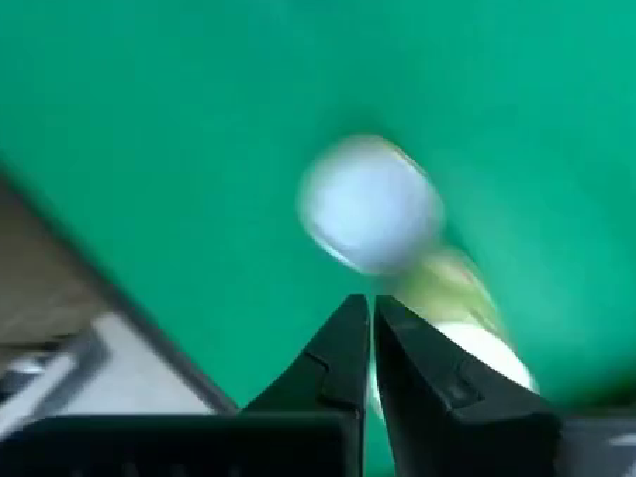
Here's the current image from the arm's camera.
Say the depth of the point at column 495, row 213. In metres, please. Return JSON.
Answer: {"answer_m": 0.275}
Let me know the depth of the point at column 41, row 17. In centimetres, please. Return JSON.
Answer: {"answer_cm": 26.0}
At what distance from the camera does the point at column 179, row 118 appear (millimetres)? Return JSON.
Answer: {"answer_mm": 273}
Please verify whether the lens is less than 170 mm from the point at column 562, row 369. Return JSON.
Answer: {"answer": false}
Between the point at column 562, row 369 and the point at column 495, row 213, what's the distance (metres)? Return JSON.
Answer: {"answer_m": 0.130}
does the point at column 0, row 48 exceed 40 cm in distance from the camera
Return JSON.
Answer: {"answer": false}
